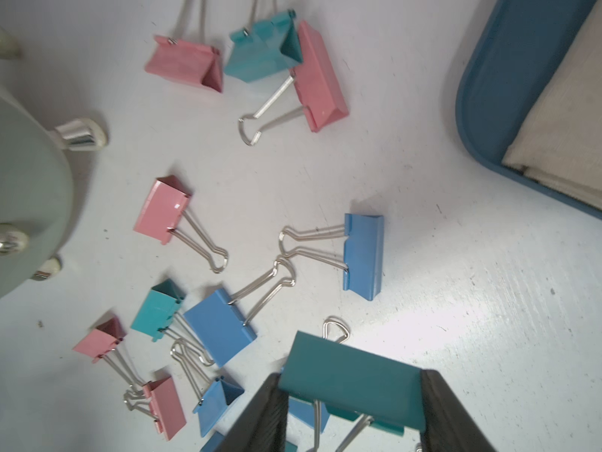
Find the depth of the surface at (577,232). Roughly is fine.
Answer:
Close to 12 centimeters.
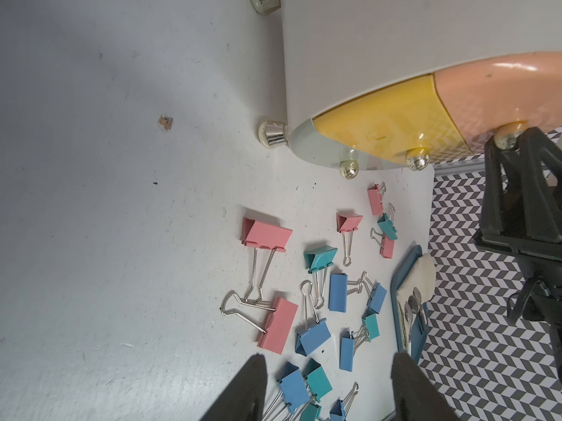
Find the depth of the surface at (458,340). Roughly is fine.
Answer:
Close to 65 centimeters.
